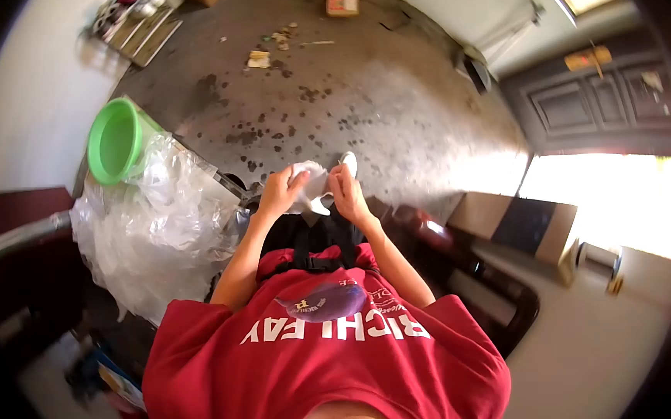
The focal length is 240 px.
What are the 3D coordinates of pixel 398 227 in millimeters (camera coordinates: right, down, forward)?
(269, 78, 986)

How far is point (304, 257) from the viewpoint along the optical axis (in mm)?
491

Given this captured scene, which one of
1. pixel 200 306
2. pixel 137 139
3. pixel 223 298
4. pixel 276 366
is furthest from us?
pixel 137 139

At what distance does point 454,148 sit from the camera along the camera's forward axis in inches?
55.37

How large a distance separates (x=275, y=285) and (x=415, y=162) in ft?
4.077

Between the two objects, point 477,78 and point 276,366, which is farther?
point 477,78

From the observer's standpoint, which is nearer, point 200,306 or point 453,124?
point 200,306

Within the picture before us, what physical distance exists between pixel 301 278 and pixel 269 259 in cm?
12.6

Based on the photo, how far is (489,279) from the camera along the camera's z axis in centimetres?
87.9

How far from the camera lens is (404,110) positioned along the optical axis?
1340mm

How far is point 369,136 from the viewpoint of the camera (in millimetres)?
1362

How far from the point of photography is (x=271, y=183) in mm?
476

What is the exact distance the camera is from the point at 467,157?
55.45 inches

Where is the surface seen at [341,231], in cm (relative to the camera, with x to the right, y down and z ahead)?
(1.7, 5.7, 60.7)

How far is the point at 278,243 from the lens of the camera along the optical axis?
59.0 centimetres

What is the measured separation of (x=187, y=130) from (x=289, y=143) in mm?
641

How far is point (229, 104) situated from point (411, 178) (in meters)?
1.194

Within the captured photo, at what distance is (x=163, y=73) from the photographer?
1024mm

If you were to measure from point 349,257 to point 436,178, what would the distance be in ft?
3.753

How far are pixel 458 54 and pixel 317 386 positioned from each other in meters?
1.869

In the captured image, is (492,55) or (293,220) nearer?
(293,220)

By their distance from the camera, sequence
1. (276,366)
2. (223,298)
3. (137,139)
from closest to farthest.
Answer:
(276,366) < (223,298) < (137,139)

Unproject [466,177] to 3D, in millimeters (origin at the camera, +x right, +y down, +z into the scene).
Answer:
(892, -210, 1427)
